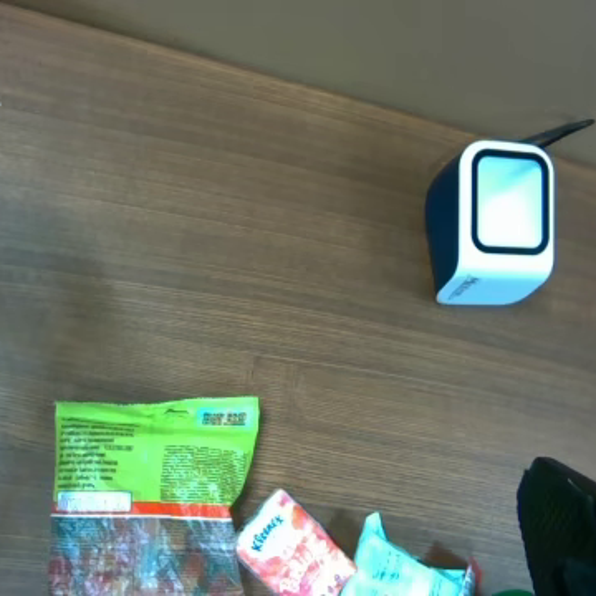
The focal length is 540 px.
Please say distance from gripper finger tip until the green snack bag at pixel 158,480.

About 285 mm

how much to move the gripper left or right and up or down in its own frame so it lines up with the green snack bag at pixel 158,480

64 mm to the left, then 195 mm down

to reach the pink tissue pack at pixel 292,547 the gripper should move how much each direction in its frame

26 mm to the right, then 233 mm down, then 177 mm forward

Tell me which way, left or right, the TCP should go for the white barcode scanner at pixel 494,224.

Right

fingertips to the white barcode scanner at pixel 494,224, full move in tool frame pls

193 mm to the right, then 64 mm down, then 344 mm forward

